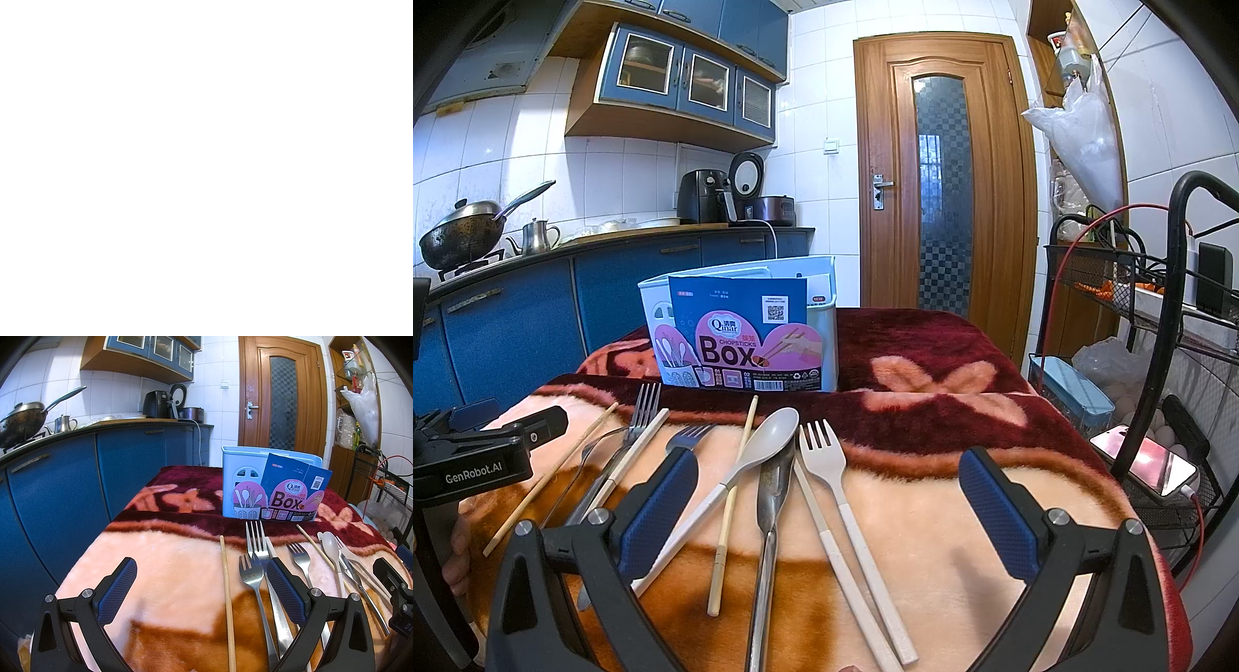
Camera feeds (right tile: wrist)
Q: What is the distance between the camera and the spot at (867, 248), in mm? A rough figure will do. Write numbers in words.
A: one thousand four hundred eighty-seven millimetres
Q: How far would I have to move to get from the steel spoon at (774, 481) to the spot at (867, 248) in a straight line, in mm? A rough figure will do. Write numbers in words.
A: one thousand four hundred seventy millimetres
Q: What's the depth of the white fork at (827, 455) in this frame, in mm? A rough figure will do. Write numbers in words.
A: one hundred ninety-four millimetres
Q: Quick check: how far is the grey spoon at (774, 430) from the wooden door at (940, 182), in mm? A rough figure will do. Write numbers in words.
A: one thousand four hundred fifty-seven millimetres
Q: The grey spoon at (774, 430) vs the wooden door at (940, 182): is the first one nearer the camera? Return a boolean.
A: true
